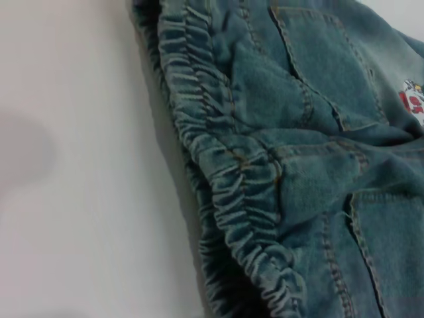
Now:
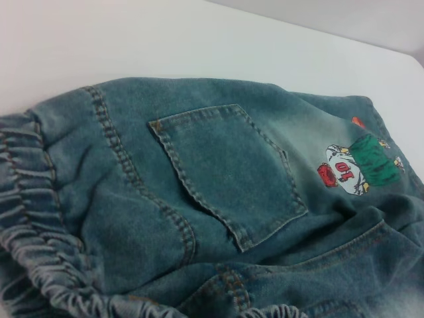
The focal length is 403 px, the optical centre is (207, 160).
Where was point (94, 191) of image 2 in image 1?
[234, 46]
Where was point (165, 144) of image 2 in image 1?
[282, 29]
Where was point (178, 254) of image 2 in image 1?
[299, 113]
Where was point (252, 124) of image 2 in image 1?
[347, 38]
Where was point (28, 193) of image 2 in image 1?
[190, 29]
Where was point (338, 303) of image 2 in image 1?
[409, 200]
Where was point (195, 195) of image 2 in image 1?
[304, 79]
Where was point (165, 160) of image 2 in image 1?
[281, 43]
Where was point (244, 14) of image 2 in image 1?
out of view
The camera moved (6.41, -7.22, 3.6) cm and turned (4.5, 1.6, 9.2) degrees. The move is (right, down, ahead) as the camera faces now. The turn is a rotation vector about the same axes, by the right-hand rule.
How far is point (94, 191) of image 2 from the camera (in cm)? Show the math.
Same point in image 1: (234, 46)
Lens distortion: small
With the camera's turn undone = (234, 46) rotated by (-4.5, -1.6, -9.2) degrees = (207, 78)
Shift in x = 207 − 94 = 113 px
Pixels from centre = 207 − 207 = 0 px
Depth = (focal length × move right − pixels from centre × move ahead) / shift = (403 × 6.41 − 0 × 3.6) / 113 = (2583.23 − 0) / 113 = 2583.23 / 113 = 22.9 cm
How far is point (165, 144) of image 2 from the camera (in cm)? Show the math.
Same point in image 1: (282, 29)
Lens distortion: small
With the camera's turn undone = (282, 29) rotated by (-4.5, -1.6, -9.2) degrees = (250, 54)
Shift in y = 54 − 144 = -90 px
Pixels from centre = 54 − 160 = -106 px
Depth = (focal length × move down − pixels from centre × move ahead) / shift = (403 × (-7.22) − (-106) × 3.6) / (-90) = (-2909.66 − (-381.6)) / (-90) = -2528.06 / (-90) = 28.1 cm
